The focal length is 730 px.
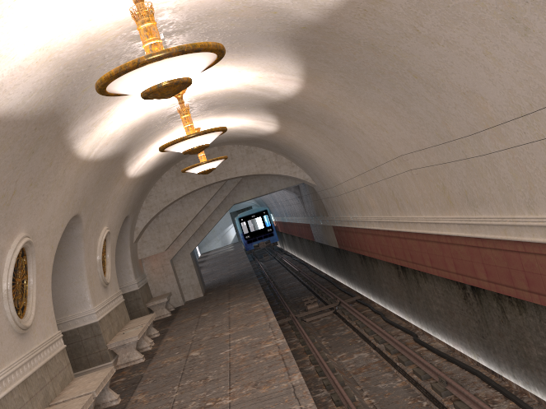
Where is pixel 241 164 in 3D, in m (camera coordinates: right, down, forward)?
(-0.85, -1.09, 19.87)

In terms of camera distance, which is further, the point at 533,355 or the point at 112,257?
the point at 112,257

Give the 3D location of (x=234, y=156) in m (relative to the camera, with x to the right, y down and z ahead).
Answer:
(-1.06, -1.29, 19.87)

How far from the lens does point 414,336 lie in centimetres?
1304

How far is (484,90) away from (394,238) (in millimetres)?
6940

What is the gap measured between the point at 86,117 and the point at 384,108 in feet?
11.9

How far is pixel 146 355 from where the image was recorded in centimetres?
1381

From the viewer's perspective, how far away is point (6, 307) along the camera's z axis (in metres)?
8.23

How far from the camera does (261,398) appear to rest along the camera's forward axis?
816 centimetres

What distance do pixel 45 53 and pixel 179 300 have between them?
15806 mm

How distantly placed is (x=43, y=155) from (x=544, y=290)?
5580 millimetres

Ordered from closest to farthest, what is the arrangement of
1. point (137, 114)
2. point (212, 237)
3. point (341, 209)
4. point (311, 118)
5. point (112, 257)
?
point (137, 114) < point (311, 118) < point (112, 257) < point (341, 209) < point (212, 237)

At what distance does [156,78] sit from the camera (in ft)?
17.1

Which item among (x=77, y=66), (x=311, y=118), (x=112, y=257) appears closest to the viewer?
(x=77, y=66)

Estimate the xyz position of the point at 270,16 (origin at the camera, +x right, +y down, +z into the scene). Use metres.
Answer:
(-0.03, -1.82, 7.22)

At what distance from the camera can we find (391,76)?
25.9ft

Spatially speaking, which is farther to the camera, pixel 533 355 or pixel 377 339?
pixel 377 339

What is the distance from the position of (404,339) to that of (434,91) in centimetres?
701

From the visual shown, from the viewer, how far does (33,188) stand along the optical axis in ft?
28.3

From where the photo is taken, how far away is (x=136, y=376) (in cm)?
1192

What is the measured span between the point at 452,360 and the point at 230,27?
616 centimetres

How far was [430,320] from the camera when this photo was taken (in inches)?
507

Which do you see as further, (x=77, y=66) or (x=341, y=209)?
(x=341, y=209)
